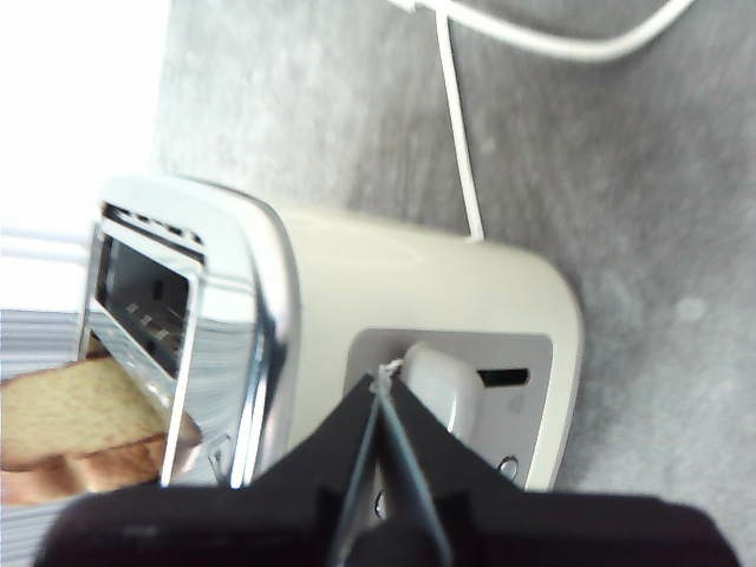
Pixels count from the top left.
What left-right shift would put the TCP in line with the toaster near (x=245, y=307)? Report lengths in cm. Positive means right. -4.2
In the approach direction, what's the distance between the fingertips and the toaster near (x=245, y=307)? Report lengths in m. 0.029
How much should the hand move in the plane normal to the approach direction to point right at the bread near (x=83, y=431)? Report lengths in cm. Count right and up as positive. -12.0, -6.0
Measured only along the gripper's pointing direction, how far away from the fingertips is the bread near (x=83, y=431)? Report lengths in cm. 6.1
